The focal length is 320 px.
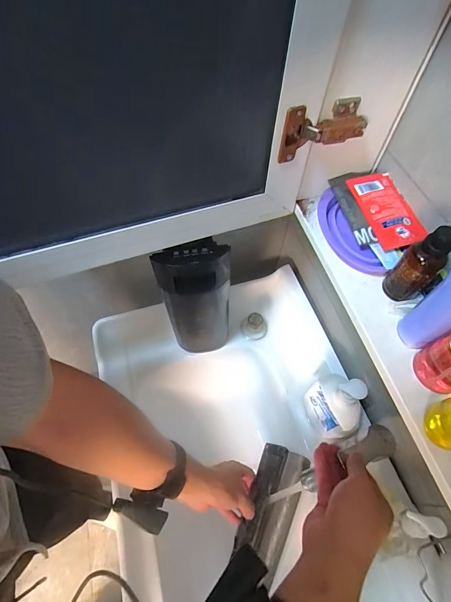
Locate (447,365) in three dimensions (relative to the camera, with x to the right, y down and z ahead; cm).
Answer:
(19.9, 5.8, 29.1)

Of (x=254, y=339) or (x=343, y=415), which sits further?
(x=254, y=339)

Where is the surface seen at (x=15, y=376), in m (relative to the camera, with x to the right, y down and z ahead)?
(-0.169, 0.060, 0.261)

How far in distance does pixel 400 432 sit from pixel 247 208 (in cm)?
43.1

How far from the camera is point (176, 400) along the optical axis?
0.712 meters

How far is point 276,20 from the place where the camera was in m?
0.273

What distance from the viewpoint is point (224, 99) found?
0.273m

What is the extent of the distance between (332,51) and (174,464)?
0.492 m

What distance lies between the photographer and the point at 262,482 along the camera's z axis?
1.832ft

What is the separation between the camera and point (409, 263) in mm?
326

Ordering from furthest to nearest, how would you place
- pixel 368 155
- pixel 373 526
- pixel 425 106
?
pixel 368 155, pixel 425 106, pixel 373 526

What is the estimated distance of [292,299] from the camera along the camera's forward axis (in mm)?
744

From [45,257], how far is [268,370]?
1.608 feet

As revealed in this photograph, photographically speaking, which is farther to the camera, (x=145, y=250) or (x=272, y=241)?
(x=272, y=241)

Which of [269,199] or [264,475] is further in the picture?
[264,475]

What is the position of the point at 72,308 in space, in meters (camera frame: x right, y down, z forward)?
(-0.370, 0.019, 0.784)

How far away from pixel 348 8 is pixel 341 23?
0.010m

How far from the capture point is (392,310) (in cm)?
35.7

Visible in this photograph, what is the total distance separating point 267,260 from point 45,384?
0.639m

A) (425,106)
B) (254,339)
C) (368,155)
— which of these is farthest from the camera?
(254,339)

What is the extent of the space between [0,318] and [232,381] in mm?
515

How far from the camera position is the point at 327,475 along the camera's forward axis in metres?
0.412

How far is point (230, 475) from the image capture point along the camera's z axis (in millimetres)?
527
